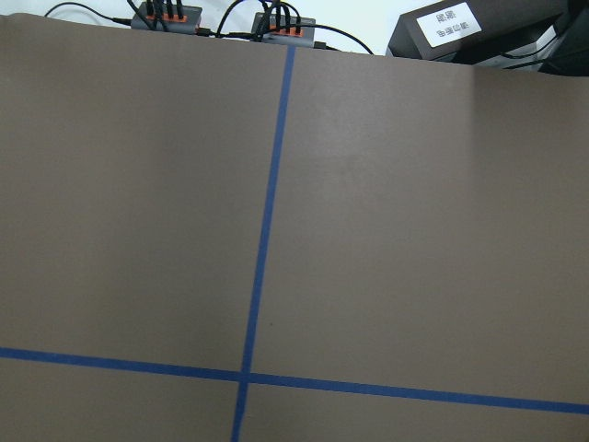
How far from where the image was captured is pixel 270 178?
0.498 meters

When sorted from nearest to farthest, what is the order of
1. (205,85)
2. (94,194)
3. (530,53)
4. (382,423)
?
1. (382,423)
2. (94,194)
3. (205,85)
4. (530,53)

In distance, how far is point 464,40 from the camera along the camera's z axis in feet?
1.932

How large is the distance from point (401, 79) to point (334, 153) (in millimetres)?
131

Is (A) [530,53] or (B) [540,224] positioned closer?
(B) [540,224]

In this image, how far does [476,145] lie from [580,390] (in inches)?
11.69

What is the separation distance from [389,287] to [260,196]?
179 millimetres

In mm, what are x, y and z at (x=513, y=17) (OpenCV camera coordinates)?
(310, -285, 599)

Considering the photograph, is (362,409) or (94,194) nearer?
(362,409)

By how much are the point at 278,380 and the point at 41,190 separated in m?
0.342

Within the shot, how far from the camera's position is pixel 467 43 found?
1.942 feet

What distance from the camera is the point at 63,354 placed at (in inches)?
17.62

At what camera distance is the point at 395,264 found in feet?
1.578

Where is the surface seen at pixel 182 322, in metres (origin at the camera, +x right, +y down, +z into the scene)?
(-0.121, 0.112, 0.459)

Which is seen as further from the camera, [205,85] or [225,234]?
[205,85]

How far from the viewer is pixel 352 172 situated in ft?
1.650

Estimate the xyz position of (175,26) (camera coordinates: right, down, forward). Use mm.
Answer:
(-173, -280, 615)

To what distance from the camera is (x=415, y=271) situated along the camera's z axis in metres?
0.480

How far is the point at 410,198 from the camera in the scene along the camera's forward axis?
1.636ft

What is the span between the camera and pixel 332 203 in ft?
1.621

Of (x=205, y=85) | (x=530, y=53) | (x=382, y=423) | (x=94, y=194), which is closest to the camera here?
(x=382, y=423)

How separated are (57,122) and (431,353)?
1.655 ft

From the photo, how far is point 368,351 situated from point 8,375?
38.0 cm
